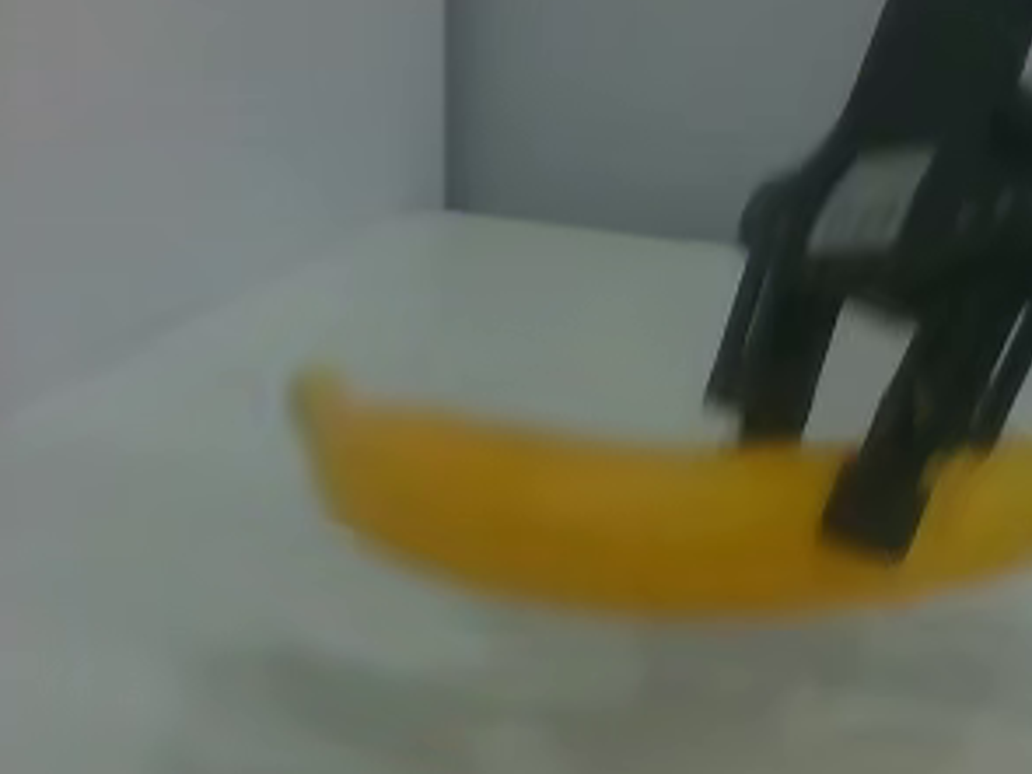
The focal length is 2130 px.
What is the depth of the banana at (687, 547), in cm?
41.6
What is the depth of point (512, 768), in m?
0.503
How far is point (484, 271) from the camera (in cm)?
88.5
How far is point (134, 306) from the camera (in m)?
0.774
